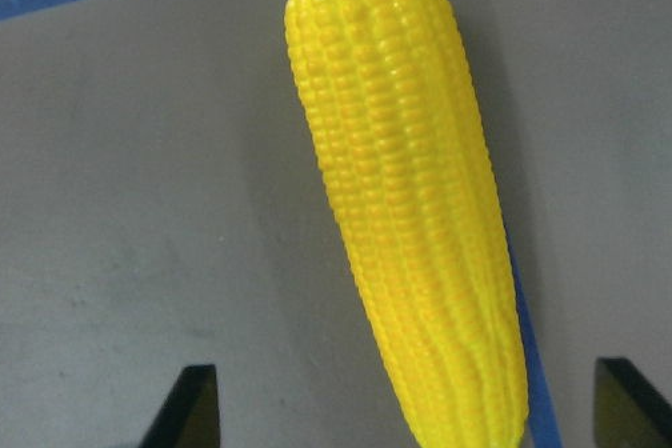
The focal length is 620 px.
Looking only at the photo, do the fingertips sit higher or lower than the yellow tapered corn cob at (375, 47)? lower
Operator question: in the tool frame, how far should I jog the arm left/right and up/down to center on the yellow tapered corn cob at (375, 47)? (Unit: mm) left: 7 / up: 85
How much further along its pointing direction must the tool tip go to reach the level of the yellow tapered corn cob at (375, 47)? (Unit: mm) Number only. 14
